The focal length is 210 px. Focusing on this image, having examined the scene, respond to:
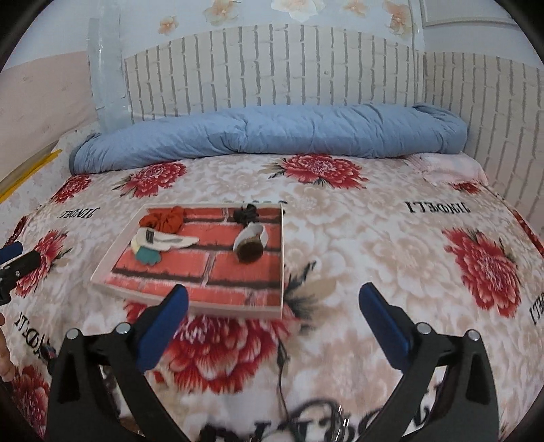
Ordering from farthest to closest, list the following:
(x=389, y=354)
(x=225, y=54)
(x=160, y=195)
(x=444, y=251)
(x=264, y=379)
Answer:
(x=225, y=54) > (x=160, y=195) > (x=444, y=251) > (x=264, y=379) > (x=389, y=354)

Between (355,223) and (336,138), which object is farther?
(336,138)

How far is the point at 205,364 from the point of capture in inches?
8.12

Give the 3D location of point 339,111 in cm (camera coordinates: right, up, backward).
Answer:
(27.5, 46.1, -75.0)

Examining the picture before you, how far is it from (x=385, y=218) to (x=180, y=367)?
1.536ft

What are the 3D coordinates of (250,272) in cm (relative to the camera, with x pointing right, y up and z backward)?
(-3.5, -7.8, -32.4)

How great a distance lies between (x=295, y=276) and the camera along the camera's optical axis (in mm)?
321

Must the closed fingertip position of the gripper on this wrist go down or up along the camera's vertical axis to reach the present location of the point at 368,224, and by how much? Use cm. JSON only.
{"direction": "up", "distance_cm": 3.4}

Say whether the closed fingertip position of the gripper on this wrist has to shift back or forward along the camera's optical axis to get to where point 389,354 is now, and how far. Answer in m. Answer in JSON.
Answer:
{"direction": "back", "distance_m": 0.061}

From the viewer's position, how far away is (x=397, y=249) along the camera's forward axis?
342 mm

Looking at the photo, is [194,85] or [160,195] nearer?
[160,195]

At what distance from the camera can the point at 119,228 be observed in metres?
0.41

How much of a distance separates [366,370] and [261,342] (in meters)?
0.14

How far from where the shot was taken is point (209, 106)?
100.3cm

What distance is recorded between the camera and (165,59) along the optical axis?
0.79m

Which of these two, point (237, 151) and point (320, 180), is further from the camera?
point (237, 151)

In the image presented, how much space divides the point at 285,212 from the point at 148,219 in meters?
0.28

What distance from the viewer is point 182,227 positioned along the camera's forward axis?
0.41 meters

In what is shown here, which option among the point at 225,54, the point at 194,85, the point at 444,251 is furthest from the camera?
the point at 194,85

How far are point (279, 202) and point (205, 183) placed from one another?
0.24 meters

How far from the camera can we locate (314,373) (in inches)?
7.80

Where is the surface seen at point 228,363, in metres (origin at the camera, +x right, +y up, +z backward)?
(-0.054, -0.172, -0.211)

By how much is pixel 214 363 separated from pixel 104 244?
0.37 metres

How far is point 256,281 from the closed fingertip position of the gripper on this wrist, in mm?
190

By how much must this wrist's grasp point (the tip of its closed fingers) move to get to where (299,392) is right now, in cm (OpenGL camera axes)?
(2.9, -15.7, -5.0)

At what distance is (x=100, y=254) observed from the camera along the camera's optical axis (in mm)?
340

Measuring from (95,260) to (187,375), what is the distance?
32.5 cm
